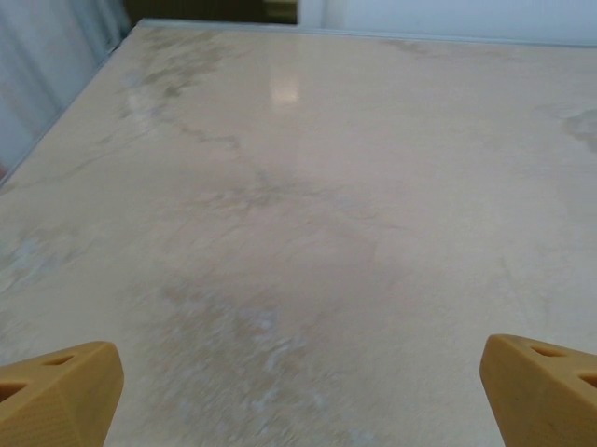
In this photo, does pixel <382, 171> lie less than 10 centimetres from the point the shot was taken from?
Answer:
No.
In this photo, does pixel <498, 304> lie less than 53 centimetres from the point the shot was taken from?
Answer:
Yes.
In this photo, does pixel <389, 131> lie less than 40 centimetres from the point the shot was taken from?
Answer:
Yes.
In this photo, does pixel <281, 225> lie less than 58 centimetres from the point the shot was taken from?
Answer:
Yes.
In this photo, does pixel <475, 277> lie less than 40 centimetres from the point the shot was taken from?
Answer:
Yes.
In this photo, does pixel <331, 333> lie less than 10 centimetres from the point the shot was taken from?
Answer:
No.
